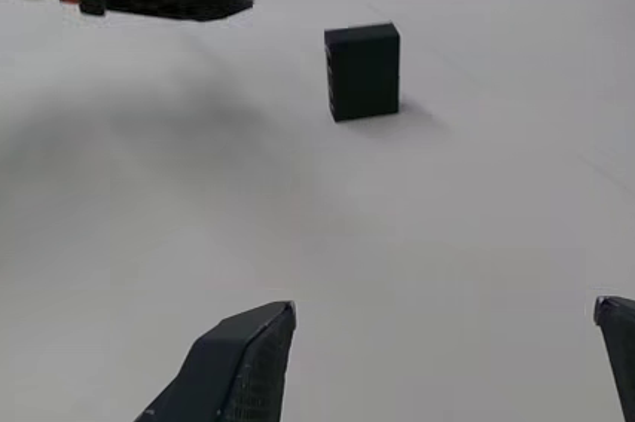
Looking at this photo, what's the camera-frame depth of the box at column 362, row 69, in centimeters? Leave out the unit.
35.7
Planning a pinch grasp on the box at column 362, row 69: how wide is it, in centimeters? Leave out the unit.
4.4
